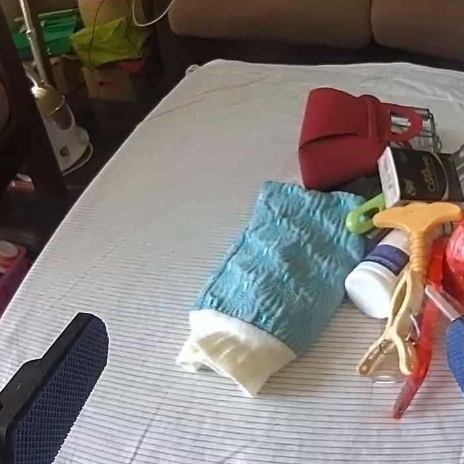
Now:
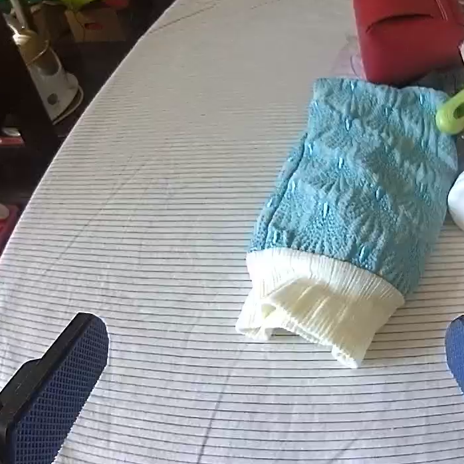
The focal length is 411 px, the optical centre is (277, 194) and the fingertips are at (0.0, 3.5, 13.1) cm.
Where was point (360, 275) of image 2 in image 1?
[259, 334]
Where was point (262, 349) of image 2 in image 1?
[193, 377]
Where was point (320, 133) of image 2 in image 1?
[257, 227]
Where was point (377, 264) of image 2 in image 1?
[273, 328]
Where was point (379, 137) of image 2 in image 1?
[298, 234]
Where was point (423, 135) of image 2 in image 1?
[337, 233]
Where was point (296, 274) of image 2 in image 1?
[217, 329]
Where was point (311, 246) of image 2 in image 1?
[230, 311]
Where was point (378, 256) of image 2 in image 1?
[274, 322]
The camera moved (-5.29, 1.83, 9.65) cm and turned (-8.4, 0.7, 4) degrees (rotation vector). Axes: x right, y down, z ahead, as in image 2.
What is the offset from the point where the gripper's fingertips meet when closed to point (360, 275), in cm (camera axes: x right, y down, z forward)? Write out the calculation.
Match in image 1: (259, 334)
Lens distortion: small
Without the rotation = (259, 334) rotated by (8.4, -0.7, -4) degrees = (262, 271)
Parallax in x = 262 - 360 = -98 px
Pixels from centre = 262 - 277 = -15 px
Depth = (focal length * move right - pixels from centre * move ahead) / parallax = (411 * (-5.29) - (-15) * 9.65) / (-98) = (-2174.19 - (-144.75)) / (-98) = -2029.44 / (-98) = 20.7 cm
Right of the camera: about 4.3 cm
Down from the camera: about 4.2 cm
Offset = (right, down, depth) - fingertips = (4.3, 4.2, 20.7) - (0.0, 3.5, 13.1) = (4.3, 0.7, 7.6) cm
Between the fingers? no
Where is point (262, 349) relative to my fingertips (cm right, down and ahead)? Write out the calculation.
Match in image 1: (193, 377)
Lens distortion: too large to triangulate
Depth by eye: about 21.1 cm
Right of the camera: about -0.8 cm
Down from the camera: about 8.4 cm
Offset = (right, down, depth) - fingertips = (-0.8, 8.4, 21.1) - (0.0, 3.5, 13.1) = (-0.8, 4.9, 8.0) cm
Between the fingers? no
